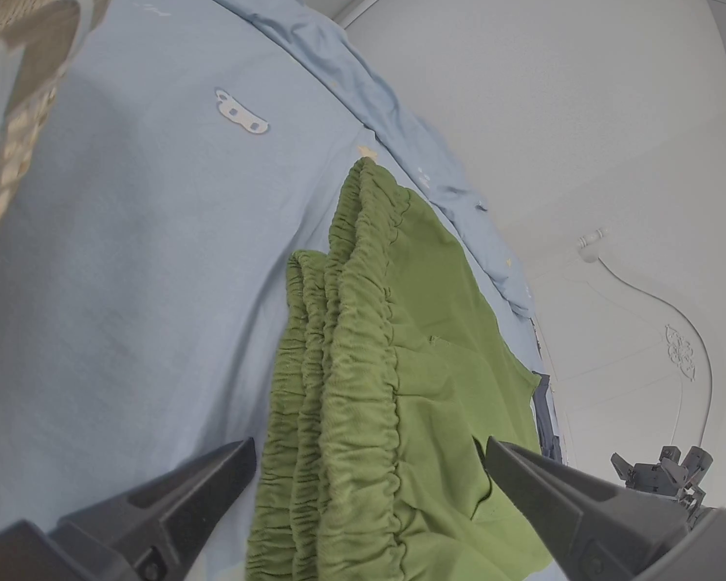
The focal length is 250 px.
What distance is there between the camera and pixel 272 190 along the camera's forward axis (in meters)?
0.143

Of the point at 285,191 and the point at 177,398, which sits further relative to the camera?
the point at 285,191

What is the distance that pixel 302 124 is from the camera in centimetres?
21.8

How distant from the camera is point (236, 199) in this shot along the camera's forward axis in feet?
0.391

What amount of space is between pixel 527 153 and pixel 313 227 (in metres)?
1.667

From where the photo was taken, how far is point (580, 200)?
1205mm

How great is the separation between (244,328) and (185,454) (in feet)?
0.160

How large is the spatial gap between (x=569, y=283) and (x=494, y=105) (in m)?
1.004

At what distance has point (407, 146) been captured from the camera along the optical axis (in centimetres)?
43.4

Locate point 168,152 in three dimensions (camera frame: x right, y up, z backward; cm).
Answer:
(-9.4, 7.0, -9.8)

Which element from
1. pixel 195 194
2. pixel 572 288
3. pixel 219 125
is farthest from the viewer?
pixel 572 288

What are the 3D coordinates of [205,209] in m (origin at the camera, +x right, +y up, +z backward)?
(-0.070, 0.038, -0.102)

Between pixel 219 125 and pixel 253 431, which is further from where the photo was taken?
pixel 219 125

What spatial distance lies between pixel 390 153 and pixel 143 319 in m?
0.453

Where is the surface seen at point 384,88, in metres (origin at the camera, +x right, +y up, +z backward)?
(0.038, 0.383, -0.413)

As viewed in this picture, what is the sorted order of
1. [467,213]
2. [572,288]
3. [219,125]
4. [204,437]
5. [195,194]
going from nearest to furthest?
[204,437] < [195,194] < [219,125] < [467,213] < [572,288]

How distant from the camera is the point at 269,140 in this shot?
166 millimetres

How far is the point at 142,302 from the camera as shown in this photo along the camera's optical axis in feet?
0.220

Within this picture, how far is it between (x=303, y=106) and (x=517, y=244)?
1550 millimetres

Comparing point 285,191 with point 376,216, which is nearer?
point 376,216

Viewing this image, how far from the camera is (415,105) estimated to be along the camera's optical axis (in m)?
1.190

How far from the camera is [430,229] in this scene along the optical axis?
15.1 centimetres

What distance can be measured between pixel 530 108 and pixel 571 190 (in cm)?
62.2
